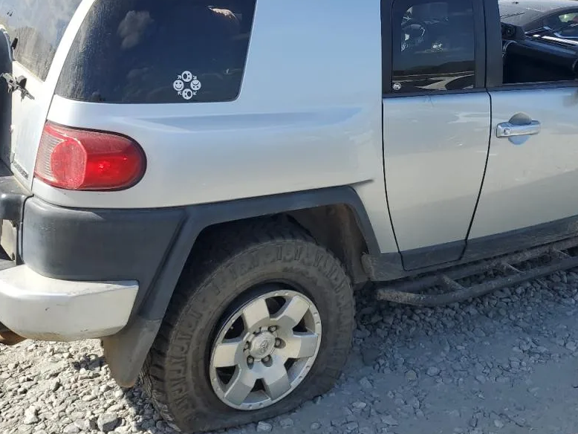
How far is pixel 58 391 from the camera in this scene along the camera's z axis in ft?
10.3

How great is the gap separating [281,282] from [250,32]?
101 centimetres

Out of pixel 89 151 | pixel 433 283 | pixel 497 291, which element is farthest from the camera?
pixel 497 291

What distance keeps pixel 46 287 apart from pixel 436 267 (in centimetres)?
183

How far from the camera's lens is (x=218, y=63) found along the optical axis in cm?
252

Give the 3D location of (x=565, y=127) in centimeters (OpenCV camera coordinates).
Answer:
(143, -46, 353)

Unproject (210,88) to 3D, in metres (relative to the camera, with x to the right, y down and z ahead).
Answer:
(-0.28, -0.47, 2.50)

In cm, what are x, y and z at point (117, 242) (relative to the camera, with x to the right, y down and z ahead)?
(-59, 9, 243)

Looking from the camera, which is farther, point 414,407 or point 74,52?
point 414,407

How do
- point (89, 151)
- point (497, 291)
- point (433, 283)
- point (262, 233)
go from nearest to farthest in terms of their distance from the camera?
point (89, 151)
point (262, 233)
point (433, 283)
point (497, 291)

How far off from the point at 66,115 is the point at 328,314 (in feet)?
4.54

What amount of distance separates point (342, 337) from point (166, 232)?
1.04 meters

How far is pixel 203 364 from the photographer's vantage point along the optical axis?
9.22 feet

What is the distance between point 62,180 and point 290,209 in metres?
0.85

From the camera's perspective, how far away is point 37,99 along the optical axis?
8.19 feet

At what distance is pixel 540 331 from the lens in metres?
3.93

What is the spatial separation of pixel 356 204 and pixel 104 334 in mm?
1112

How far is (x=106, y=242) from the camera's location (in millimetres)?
2416

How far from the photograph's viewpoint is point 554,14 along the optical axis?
476 cm

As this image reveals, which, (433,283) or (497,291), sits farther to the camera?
(497,291)

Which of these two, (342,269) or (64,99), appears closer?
(64,99)

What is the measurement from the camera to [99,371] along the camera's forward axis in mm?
3288

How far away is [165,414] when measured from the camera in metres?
2.86
